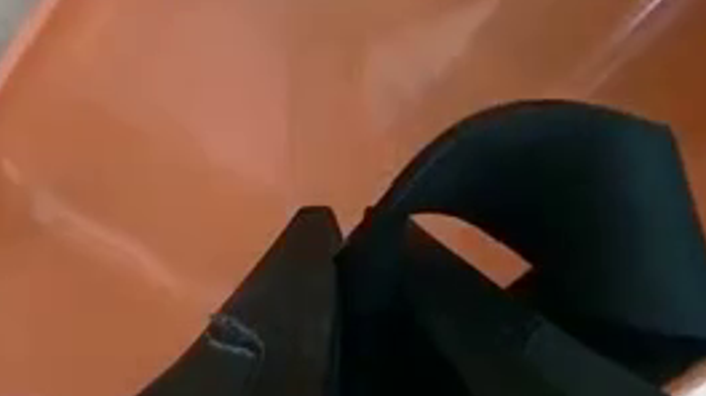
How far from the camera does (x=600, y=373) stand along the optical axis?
69mm

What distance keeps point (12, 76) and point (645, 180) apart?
0.426 feet

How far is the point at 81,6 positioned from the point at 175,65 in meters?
0.029

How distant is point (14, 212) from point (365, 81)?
0.105 m

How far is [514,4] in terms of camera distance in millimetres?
216

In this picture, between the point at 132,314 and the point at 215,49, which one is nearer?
the point at 215,49

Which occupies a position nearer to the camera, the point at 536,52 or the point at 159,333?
the point at 536,52

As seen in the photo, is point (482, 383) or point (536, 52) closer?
point (482, 383)

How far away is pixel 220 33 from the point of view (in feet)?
0.708

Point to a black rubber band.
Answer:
[568,223]

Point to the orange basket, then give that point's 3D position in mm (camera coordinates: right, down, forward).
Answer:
[231,137], at (-34, -17, 237)

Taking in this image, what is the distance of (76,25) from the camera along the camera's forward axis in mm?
210

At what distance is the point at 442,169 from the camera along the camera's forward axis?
101mm

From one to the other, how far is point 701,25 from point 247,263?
5.54 inches

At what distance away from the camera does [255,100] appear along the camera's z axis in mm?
230

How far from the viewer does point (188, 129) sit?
23.4cm

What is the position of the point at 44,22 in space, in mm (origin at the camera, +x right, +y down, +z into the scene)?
(-60, -34, 161)

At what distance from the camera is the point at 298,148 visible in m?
0.241

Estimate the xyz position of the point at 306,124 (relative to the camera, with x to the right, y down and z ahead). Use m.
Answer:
(-0.013, -0.020, 0.236)
